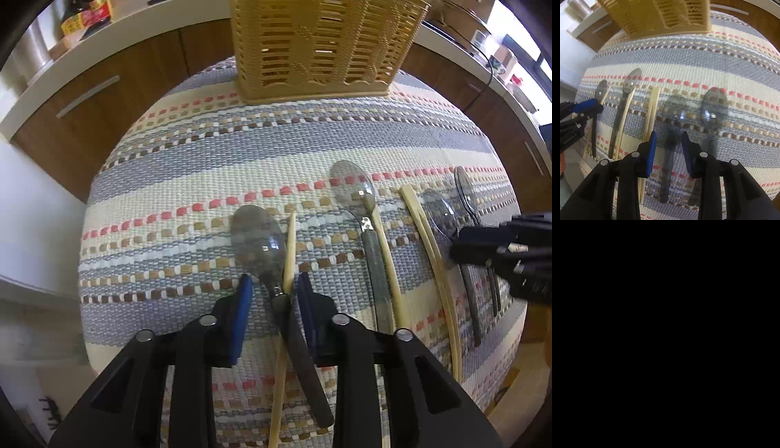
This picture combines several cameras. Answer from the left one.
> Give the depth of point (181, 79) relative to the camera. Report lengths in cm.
24.8 centimeters.
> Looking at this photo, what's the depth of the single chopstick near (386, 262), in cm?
13.5 centimeters.
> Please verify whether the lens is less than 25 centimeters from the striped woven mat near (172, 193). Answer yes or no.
Yes.
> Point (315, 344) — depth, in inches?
2.8 inches.
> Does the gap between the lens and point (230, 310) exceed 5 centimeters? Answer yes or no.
Yes.
